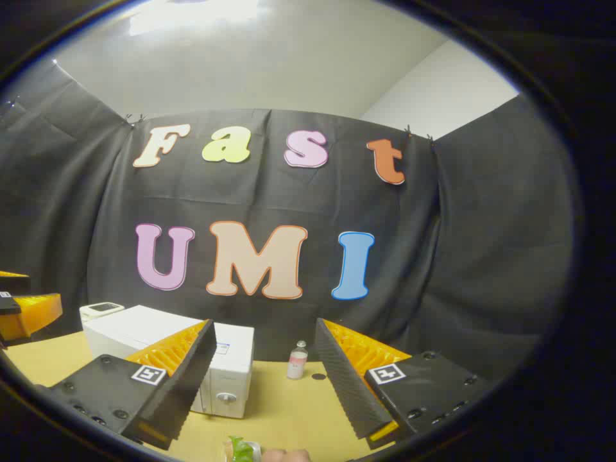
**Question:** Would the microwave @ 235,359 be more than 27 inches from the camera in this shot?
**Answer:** No

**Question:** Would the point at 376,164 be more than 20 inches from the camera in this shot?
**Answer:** Yes

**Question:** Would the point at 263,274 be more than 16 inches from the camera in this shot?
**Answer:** Yes

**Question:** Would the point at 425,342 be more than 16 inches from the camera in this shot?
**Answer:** Yes

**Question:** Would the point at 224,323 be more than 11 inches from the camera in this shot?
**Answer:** Yes

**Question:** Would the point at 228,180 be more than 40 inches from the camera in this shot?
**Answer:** No

